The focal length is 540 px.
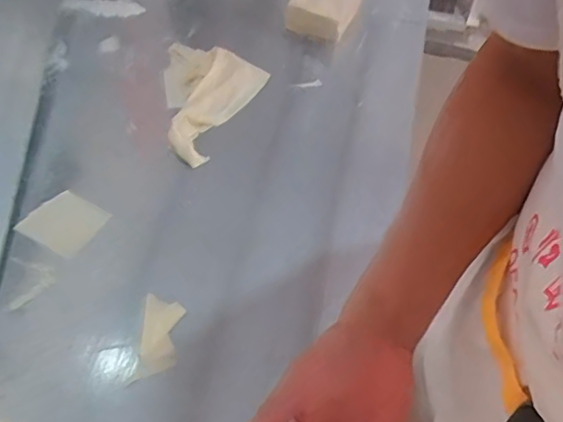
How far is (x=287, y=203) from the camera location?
0.716 meters

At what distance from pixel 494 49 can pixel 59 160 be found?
55.3 centimetres

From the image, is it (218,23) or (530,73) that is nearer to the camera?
(530,73)

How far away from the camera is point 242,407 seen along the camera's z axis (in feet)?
1.831

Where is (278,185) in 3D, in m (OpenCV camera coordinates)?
(-0.004, -0.035, 0.736)

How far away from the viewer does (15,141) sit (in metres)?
0.888

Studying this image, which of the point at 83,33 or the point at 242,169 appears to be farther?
the point at 83,33

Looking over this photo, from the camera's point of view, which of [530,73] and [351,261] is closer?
[530,73]

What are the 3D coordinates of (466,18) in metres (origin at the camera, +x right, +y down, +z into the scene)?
(0.792, -0.824, 2.327)

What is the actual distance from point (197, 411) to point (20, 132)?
58.0cm

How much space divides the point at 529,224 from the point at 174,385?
38.3cm

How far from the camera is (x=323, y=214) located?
70.6 centimetres

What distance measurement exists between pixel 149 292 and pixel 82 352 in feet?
0.316

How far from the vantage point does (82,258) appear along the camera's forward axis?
25.87 inches

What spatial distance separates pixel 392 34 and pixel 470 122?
0.605 meters

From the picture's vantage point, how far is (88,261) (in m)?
0.657

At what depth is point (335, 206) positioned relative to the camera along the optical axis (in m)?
0.718

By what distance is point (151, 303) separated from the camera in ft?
2.046

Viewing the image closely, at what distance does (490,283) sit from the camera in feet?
1.368

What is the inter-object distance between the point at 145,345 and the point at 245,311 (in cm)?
11.5

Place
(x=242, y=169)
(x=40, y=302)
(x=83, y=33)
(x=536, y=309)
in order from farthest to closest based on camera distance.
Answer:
(x=83, y=33)
(x=242, y=169)
(x=40, y=302)
(x=536, y=309)

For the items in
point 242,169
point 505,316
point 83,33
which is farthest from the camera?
point 83,33

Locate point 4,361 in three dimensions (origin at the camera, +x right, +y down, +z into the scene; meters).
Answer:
(-0.287, 0.157, 0.566)
